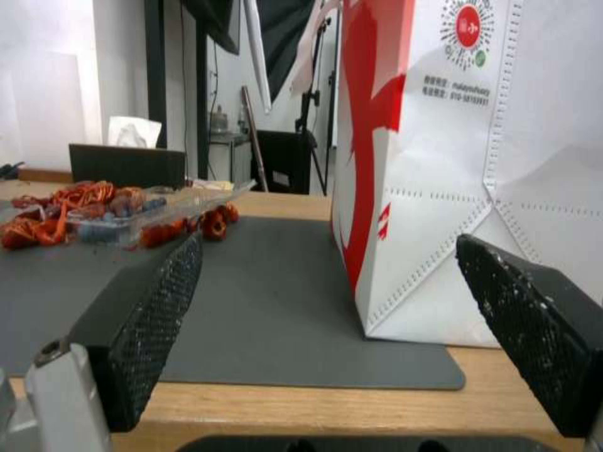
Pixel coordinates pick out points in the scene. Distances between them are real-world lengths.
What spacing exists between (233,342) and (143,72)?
95.9 centimetres

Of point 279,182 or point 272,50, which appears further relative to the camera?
point 279,182

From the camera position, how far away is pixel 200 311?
0.299 meters

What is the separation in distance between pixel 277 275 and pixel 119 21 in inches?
32.32

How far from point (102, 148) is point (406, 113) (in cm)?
71.0

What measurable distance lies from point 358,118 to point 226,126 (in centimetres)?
186.3

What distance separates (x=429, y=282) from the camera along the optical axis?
259mm

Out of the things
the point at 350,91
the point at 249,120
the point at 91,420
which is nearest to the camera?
the point at 91,420

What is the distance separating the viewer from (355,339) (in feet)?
0.897

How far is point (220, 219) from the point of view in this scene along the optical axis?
0.481 meters

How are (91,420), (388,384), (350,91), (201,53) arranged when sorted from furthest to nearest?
(201,53), (350,91), (388,384), (91,420)

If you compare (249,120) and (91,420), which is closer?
(91,420)

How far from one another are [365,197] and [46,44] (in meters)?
0.893

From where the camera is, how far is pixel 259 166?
2526 millimetres

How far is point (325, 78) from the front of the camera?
2.597 metres

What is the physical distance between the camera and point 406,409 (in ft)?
0.687

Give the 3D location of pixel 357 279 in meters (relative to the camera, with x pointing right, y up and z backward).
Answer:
(0.054, -0.037, -0.300)

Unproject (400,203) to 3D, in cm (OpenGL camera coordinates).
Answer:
(7.9, 1.5, -24.6)

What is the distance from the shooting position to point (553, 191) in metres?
0.245

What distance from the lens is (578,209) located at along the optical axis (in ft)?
0.803

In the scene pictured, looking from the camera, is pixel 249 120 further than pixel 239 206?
Yes

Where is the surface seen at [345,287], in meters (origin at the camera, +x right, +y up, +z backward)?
(0.051, -0.053, -0.363)
